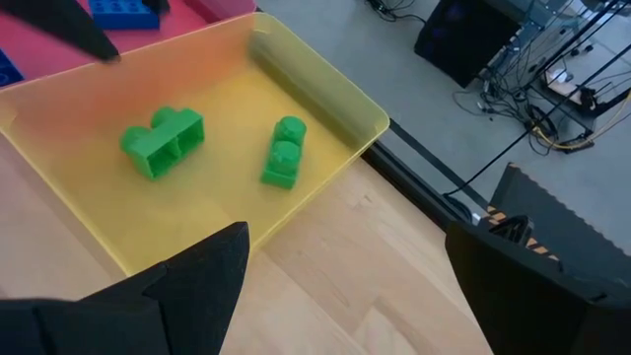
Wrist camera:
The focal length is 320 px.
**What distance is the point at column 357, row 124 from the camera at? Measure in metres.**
Roughly 0.339 m.

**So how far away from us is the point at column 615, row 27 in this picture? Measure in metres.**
The point at column 615, row 27 sits about 2.622 m away.

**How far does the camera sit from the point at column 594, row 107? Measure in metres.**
Depth: 2.254 m.

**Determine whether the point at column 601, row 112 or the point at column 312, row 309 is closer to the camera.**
It's the point at column 312, row 309.

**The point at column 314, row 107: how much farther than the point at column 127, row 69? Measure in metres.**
It's 0.108 m deeper.

